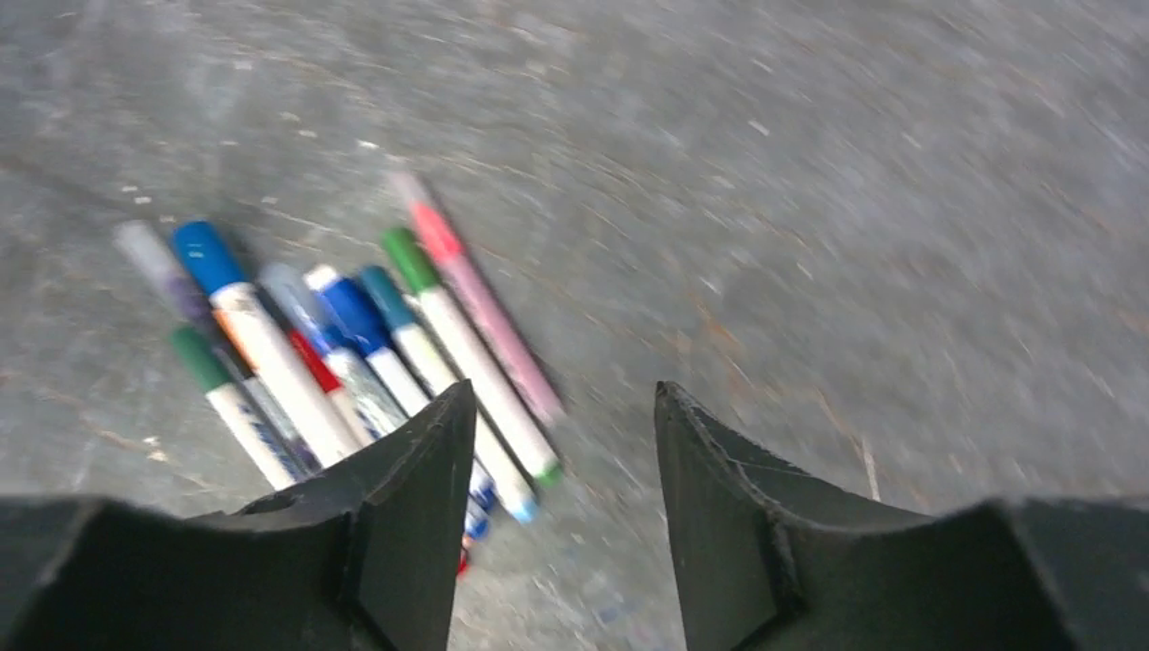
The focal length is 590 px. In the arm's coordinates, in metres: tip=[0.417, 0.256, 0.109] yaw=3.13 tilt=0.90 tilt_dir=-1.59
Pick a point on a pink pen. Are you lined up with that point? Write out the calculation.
Pink pen: pixel (436, 236)
Spot straight below the gripper: (567, 370)
Error right in the image ≈ -0.055 m
Error up in the image ≈ 0.056 m
Image right, in the arm's axes = (cos(yaw), sin(yaw)) = (cos(3.13), sin(3.13)) = (-1.000, 0.012)
Image up, in the arm's axes = (-sin(yaw), cos(yaw)) = (-0.012, -1.000)
Move = error right × image right + error up × image up = -0.055 × (-1.000, 0.012) + 0.056 × (-0.012, -1.000) = (0.054, -0.057) m
Goal = tip + move = (0.417, 0.256) + (0.054, -0.057) = (0.471, 0.199) m
Length of the move = √(0.054² + (-0.057)²) = 0.079 m
Lined up (within 0.02 m)? 0.079 ≥ 0.02, so no
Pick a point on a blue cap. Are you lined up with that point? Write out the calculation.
Blue cap: pixel (197, 243)
Spot straight below the gripper: (567, 370)
Error right in the image ≈ -0.147 m
Error up in the image ≈ 0.051 m
Image right, in the arm's axes = (cos(yaw), sin(yaw)) = (cos(3.13), sin(3.13)) = (-1.000, 0.012)
Image up, in the arm's axes = (-sin(yaw), cos(yaw)) = (-0.012, -1.000)
Move = error right × image right + error up × image up = -0.147 × (-1.000, 0.012) + 0.051 × (-0.012, -1.000) = (0.146, -0.053) m
Goal = tip + move = (0.417, 0.256) + (0.146, -0.053) = (0.563, 0.203) m
Length of the move = √(0.146² + (-0.053)²) = 0.155 m
Lined up (within 0.02 m)? 0.155 ≥ 0.02, so no
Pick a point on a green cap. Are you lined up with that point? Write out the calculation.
Green cap: pixel (400, 244)
Spot straight below the gripper: (567, 370)
Error right in the image ≈ -0.069 m
Error up in the image ≈ 0.052 m
Image right, in the arm's axes = (cos(yaw), sin(yaw)) = (cos(3.13), sin(3.13)) = (-1.000, 0.012)
Image up, in the arm's axes = (-sin(yaw), cos(yaw)) = (-0.012, -1.000)
Move = error right × image right + error up × image up = -0.069 × (-1.000, 0.012) + 0.052 × (-0.012, -1.000) = (0.068, -0.053) m
Goal = tip + move = (0.417, 0.256) + (0.068, -0.053) = (0.485, 0.203) m
Length of the move = √(0.068² + (-0.053)²) = 0.086 m
Lined up (within 0.02 m)? 0.086 ≥ 0.02, so no
